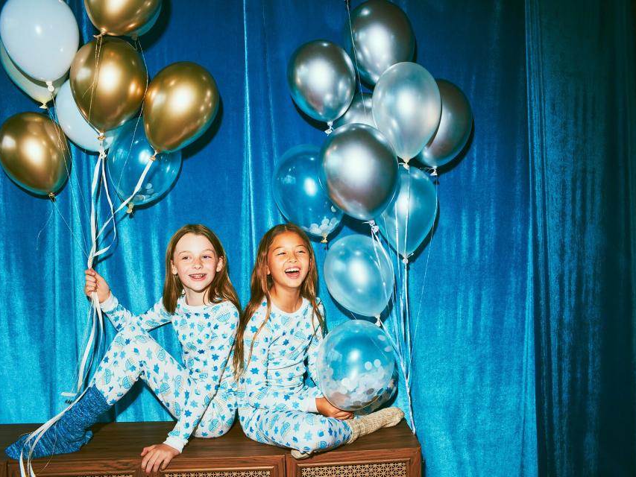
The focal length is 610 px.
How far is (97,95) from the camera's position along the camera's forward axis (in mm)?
2175

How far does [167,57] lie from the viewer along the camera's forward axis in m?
2.64

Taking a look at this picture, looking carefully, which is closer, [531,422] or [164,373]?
[164,373]

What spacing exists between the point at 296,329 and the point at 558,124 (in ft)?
4.82

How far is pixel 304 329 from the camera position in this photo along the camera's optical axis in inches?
97.8

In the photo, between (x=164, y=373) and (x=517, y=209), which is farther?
(x=517, y=209)

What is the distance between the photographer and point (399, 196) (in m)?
2.31

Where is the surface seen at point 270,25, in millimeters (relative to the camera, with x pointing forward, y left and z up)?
(2657, 209, 932)

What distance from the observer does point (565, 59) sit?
2679 millimetres

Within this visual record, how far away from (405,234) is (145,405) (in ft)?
4.54

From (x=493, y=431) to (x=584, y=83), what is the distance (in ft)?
5.31

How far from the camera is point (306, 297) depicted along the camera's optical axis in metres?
2.54

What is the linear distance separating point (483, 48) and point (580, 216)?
0.87m

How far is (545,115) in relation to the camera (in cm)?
269

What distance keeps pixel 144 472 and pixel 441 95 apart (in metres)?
1.80

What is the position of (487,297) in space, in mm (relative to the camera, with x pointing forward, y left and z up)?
(2766, -776, -267)

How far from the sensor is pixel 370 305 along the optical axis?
89.9 inches

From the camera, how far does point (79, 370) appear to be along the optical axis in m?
2.67

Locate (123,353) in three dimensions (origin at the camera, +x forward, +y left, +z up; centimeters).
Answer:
(228, 73, -43)

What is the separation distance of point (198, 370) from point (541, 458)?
1.60 metres
